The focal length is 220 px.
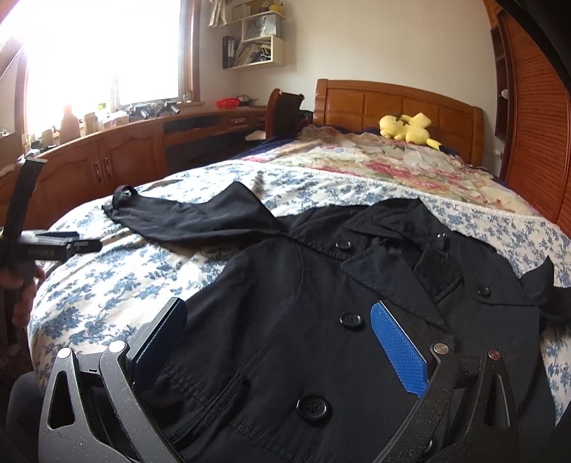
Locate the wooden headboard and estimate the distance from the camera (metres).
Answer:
(393, 102), 1.377 metres

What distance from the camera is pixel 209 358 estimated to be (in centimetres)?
15.0

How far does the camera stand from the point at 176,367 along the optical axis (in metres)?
0.14

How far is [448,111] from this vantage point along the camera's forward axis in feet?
3.91

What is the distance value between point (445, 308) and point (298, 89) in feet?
6.79

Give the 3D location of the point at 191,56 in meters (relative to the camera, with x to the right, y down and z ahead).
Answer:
(-0.766, -1.479, 1.299)

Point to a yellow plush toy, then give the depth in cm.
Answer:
(408, 129), 127.7 cm

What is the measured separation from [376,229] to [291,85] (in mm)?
1944

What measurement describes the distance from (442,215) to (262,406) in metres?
0.55

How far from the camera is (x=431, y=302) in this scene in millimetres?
216

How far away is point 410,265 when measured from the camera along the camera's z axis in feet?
0.92

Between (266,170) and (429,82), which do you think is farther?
(429,82)

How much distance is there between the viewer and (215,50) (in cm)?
148.4

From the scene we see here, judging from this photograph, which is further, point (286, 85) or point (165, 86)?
point (286, 85)

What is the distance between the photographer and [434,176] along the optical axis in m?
0.83

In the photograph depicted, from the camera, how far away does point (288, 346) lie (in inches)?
6.89

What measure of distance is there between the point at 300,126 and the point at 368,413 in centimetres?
165.9

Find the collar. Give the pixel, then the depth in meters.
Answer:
(386, 242), 0.325 meters

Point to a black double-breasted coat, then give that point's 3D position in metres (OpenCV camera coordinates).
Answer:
(321,322), at (0.036, 0.089, 0.203)

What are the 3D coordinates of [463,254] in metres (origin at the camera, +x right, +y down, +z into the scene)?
(0.302, 0.037, 0.286)

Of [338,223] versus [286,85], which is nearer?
[338,223]
